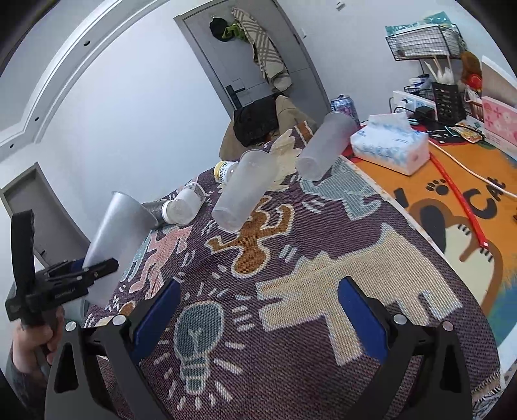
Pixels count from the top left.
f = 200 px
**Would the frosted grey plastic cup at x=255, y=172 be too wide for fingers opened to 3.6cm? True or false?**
True

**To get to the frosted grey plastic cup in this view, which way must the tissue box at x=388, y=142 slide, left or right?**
Left

